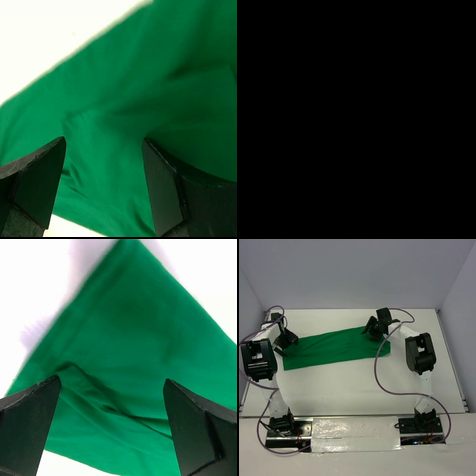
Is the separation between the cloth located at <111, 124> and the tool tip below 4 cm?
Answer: yes
